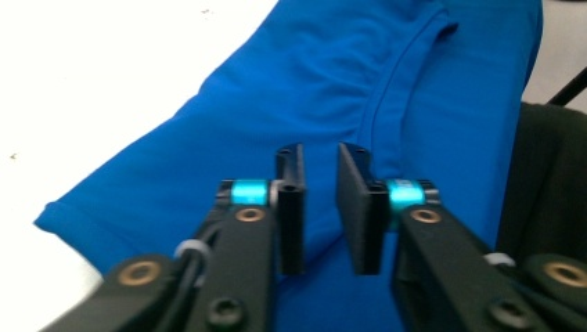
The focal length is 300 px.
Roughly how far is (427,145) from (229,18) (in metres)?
0.199

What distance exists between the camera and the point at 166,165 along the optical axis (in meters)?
0.156

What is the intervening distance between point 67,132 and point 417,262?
228 mm

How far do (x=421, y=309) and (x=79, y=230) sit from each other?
138 millimetres

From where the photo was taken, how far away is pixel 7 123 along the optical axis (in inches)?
8.35

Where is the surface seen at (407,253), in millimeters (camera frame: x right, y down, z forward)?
(27, 20, 70)

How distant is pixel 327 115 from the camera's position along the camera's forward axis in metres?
0.174

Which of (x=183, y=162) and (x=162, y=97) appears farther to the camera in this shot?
(x=162, y=97)

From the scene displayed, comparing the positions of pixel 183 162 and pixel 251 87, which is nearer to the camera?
pixel 183 162

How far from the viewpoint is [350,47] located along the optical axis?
0.669 feet

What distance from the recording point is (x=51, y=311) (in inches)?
5.25

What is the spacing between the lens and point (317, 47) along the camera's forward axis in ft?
0.680

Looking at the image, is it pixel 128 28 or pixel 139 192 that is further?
pixel 128 28

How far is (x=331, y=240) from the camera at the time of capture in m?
0.118

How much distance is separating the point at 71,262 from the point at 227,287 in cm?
14.0

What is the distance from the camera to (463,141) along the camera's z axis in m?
0.159

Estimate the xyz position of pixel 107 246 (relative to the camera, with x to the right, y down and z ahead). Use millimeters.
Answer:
(-78, 34, 125)
